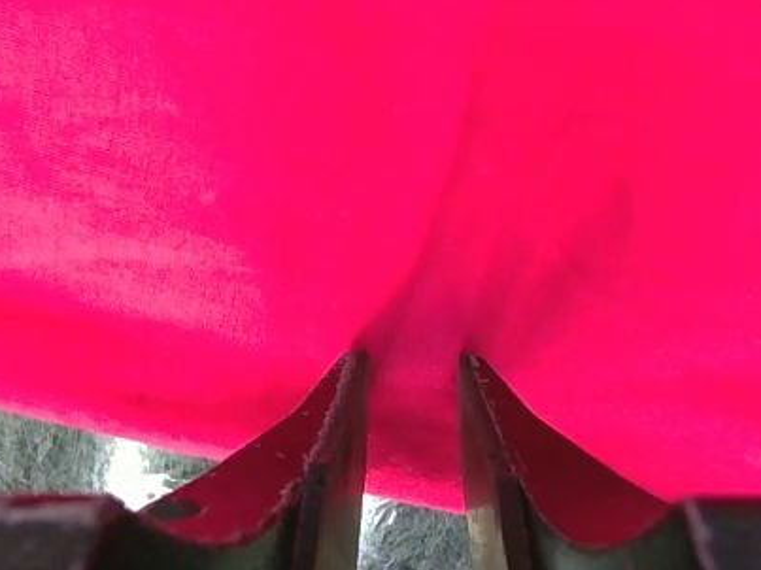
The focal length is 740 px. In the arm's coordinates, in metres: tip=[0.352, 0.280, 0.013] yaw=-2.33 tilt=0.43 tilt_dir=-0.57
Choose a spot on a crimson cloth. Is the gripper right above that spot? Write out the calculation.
Crimson cloth: pixel (627, 108)
Where the gripper would land: (410, 372)
Offset right in the image ≈ 0.037 m
Offset up in the image ≈ 0.053 m
Image right, in the arm's axes = (cos(yaw), sin(yaw)) = (cos(-2.33), sin(-2.33)) = (-0.688, -0.725)
Image up, in the arm's axes = (-sin(yaw), cos(yaw)) = (0.725, -0.688)
Move = offset right × image right + offset up × image up = 0.037 × (-0.688, -0.725) + 0.053 × (0.725, -0.688) = (0.013, -0.063) m
New position = tip + move = (0.352, 0.280) + (0.013, -0.063) = (0.365, 0.217) m
Distance to move = √(0.013² + (-0.063)²) = 0.064 m
Lined up (within 0.02 m)? 0.064 ≥ 0.02, so no
